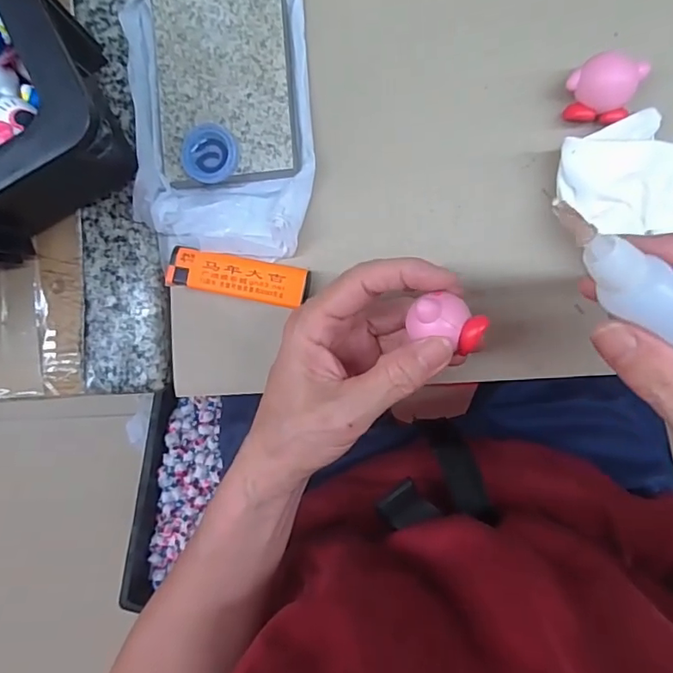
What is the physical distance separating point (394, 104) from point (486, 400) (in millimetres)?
308

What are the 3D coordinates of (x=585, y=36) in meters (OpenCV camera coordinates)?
(0.136, -0.164, 0.282)

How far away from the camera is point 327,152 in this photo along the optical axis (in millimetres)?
303

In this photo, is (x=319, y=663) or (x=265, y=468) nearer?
(x=319, y=663)

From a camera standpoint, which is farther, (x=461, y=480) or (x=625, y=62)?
(x=461, y=480)

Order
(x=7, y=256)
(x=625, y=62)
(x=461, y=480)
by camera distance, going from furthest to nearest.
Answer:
(x=461, y=480)
(x=7, y=256)
(x=625, y=62)

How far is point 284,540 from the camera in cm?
29.9

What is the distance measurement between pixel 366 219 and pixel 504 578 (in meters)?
0.200

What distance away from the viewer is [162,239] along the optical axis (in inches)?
12.25

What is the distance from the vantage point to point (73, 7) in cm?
30.6

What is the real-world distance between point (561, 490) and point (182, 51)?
0.377 metres

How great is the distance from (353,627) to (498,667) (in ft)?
0.199

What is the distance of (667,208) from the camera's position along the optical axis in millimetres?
255

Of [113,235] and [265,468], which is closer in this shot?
[265,468]

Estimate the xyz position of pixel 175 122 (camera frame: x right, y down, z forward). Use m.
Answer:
(-0.091, -0.121, 0.294)

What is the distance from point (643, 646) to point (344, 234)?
234 millimetres

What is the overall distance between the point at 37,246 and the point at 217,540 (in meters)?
0.198

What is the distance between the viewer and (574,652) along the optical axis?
0.694 feet

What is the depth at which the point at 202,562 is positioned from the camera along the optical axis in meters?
0.284

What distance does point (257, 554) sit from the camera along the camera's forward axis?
0.949 ft

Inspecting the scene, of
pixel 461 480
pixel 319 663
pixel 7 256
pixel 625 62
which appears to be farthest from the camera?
pixel 461 480

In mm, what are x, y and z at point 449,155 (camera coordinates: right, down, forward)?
(64, -102, 294)

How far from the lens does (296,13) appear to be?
29.6 centimetres
